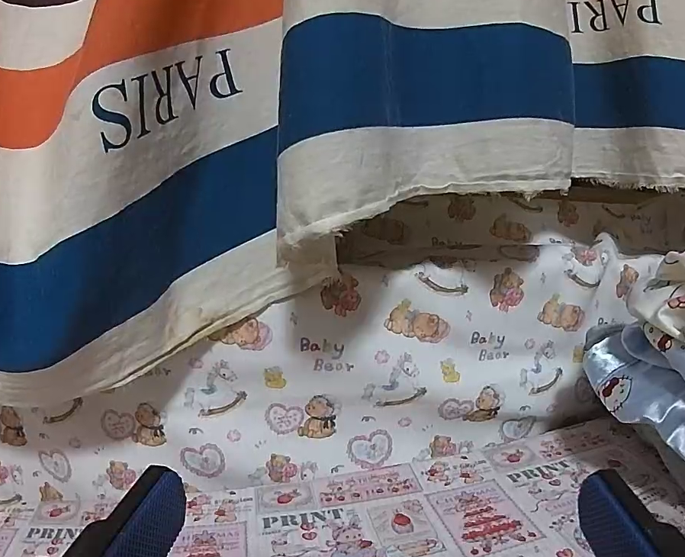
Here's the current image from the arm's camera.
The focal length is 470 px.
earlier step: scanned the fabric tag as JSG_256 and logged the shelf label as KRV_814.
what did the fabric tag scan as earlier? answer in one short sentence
the fabric tag scanned as JSG_256.
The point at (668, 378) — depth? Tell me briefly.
Maybe 22.6 cm.
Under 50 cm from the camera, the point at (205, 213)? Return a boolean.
true
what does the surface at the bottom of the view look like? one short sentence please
it's a pale surface covered in a pink and red printed pattern with little pictures and lettering.
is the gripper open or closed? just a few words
it's open
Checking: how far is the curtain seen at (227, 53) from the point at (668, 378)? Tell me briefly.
Around 34.6 cm.
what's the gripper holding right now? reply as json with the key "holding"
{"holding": null}
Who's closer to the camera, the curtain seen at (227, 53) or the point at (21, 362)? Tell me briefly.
Should be the point at (21, 362).
